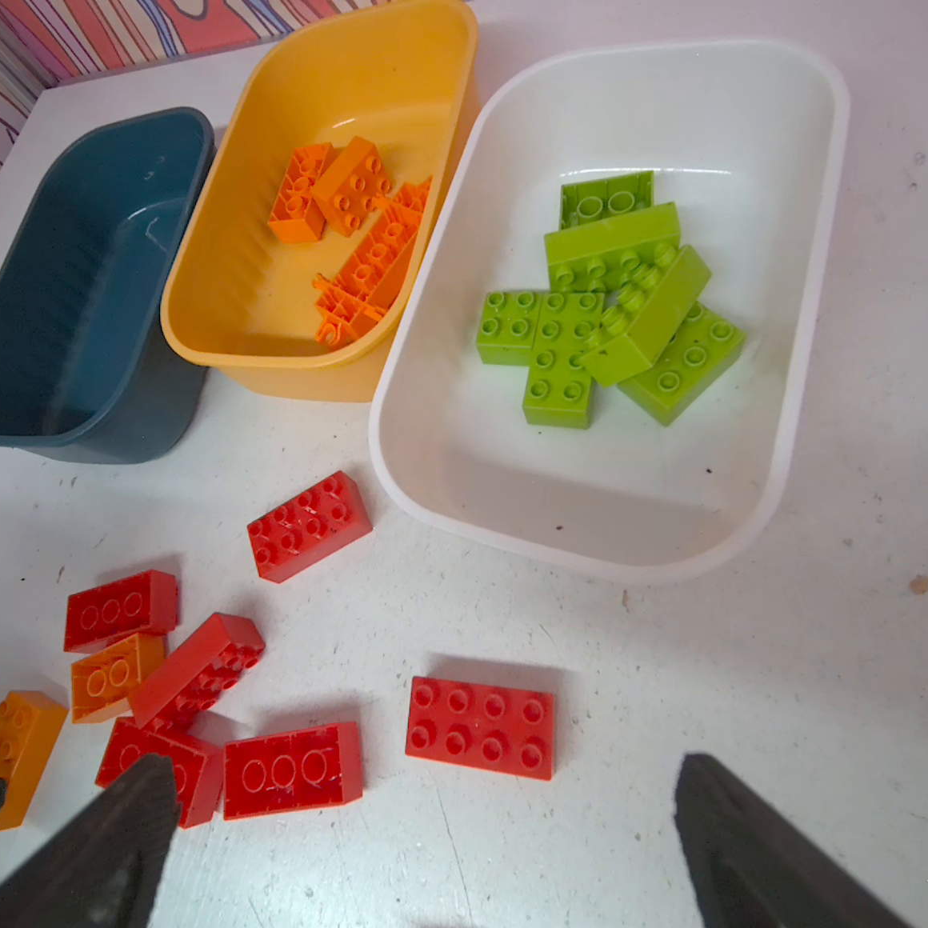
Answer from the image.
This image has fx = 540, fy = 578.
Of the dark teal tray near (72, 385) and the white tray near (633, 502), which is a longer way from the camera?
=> The dark teal tray sits farther back.
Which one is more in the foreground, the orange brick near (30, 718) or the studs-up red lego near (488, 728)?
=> The studs-up red lego, I think.
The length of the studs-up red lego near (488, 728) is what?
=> close to 6.3 cm
